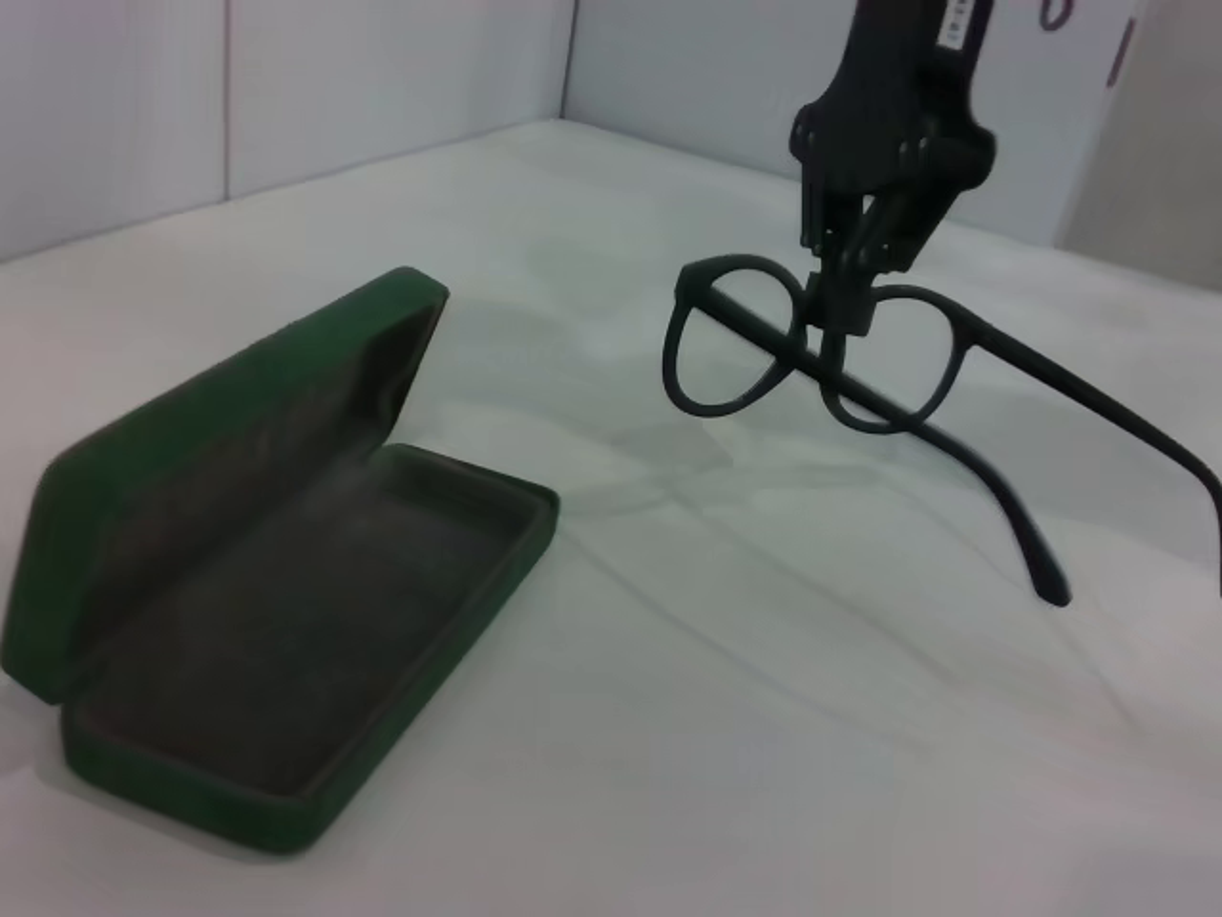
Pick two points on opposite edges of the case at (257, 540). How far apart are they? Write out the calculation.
Physical span ≈ 10.0 cm
Opposite edges: (174, 388), (379, 763)
Span in pixels = √((379 − 174)² + (763 − 388)²) = 427 px
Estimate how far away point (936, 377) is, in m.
0.571
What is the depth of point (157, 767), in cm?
25.5
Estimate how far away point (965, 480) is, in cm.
47.4
